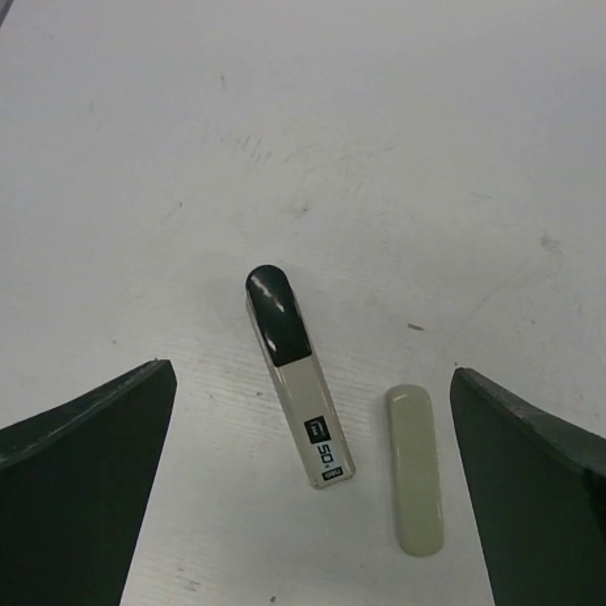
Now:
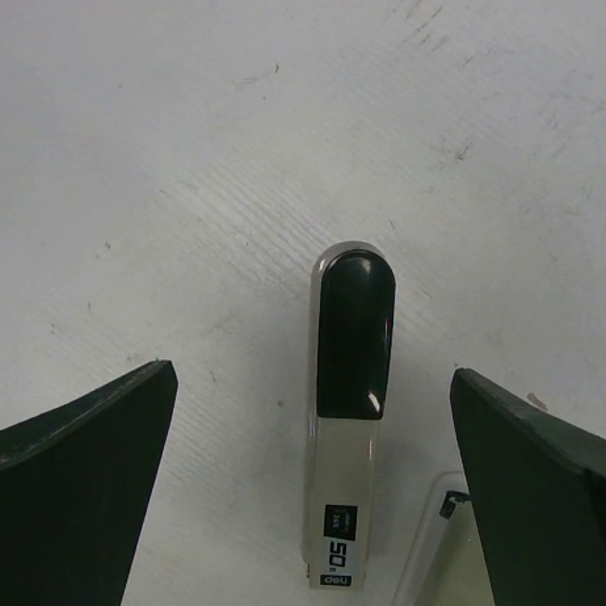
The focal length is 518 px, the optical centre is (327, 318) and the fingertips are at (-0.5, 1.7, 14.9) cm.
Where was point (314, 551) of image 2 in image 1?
[310, 458]
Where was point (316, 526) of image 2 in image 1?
[304, 440]
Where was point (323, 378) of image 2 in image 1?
[270, 344]
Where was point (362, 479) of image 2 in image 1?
[318, 395]
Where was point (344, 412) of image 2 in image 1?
[290, 358]
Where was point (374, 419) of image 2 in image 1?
[309, 355]
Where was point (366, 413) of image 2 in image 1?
[303, 354]
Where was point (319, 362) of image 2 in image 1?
[264, 335]
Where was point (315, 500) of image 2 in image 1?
[296, 423]
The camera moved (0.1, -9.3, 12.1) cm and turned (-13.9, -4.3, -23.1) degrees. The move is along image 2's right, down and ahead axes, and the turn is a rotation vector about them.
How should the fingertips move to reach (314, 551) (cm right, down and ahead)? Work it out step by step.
Match in image 1: (310, 458)
Lens distortion: small
Without the rotation = (310, 458) rotated by (13.9, 4.3, 23.1) degrees = (321, 323)
Parallax in y = 323 - 551 = -228 px
Pixels from centre = 323 - 318 = 5 px
Depth = (focal length * move down - pixels from centre * move ahead) / parallax = (518 * (-9.3) - 5 * 12.1) / (-228) = (-4817.4 - 60.5) / (-228) = -4877.9 / (-228) = 21.4 cm
Right of the camera = (x - centre x) * depth / focal length = (314 - 327) * 21.4 / 518 = -0.5 cm
Down from the camera = (y - centre y) * depth / focal length = (551 - 318) * 21.4 / 518 = 9.6 cm
From the fingertips = (right, down, depth) - fingertips = (-0.5, 9.6, 21.4) - (-0.5, 1.7, 14.9) = (0.0, 7.9, 6.5) cm
Between the fingers? no
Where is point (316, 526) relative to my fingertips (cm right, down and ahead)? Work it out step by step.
Match in image 1: (304, 440)
Lens distortion: small
Without the rotation = (304, 440) rotated by (13.9, 4.3, 23.1) degrees = (322, 305)
Parallax in y = 305 - 526 = -221 px
Pixels from centre = 305 - 318 = -13 px
Depth = (focal length * move down - pixels from centre * move ahead) / parallax = (518 * (-9.3) - (-13) * 12.1) / (-221) = (-4817.4 - (-157.3)) / (-221) = -4660.1 / (-221) = 21.1 cm
Right of the camera = (x - centre x) * depth / focal length = (316 - 327) * 21.1 / 518 = -0.4 cm
Down from the camera = (y - centre y) * depth / focal length = (526 - 318) * 21.1 / 518 = 8.5 cm
From the fingertips = (right, down, depth) - fingertips = (-0.4, 8.5, 21.1) - (-0.5, 1.7, 14.9) = (0.1, 6.8, 6.2) cm
Between the fingers? no
